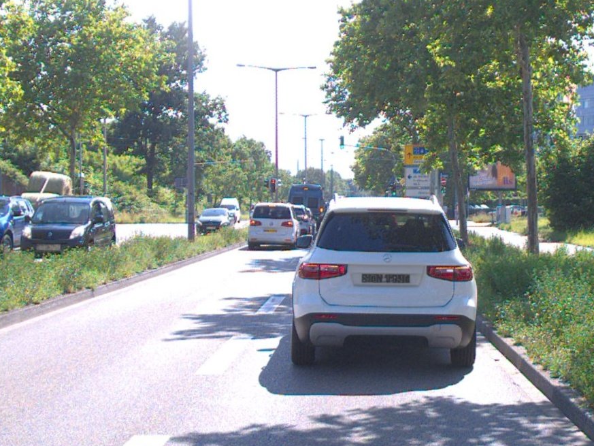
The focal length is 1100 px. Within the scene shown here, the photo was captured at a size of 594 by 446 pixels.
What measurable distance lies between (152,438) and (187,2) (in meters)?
29.3

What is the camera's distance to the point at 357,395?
9.01 m

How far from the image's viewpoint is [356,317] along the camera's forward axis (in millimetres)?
10124

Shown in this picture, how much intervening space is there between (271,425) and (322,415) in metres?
0.51

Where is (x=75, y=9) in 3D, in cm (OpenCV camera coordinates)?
(-1085, -1004, 5527)

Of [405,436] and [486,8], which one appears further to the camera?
[486,8]

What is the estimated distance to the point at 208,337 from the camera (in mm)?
13318

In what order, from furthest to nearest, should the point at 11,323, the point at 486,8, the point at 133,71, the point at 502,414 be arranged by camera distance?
the point at 133,71 → the point at 486,8 → the point at 11,323 → the point at 502,414

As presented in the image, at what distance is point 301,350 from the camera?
34.9 ft

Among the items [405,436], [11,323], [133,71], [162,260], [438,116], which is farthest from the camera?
[133,71]

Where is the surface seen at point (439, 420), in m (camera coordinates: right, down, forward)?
(1.04, 1.38, 8.01)

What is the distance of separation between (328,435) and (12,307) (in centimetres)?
832

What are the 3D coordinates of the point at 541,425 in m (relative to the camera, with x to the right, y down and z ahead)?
(1.76, 1.39, 7.79)

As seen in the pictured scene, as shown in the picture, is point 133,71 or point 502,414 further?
point 133,71

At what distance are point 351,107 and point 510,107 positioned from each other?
98.7 ft

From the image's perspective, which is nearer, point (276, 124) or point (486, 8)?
point (486, 8)

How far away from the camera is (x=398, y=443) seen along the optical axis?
284 inches

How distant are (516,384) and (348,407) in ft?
6.40

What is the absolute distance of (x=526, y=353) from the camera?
10.9 meters

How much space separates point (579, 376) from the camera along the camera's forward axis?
28.3ft

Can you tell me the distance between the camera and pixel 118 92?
52995 millimetres

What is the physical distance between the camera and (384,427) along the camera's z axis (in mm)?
7791

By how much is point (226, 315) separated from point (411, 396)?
7.10 m
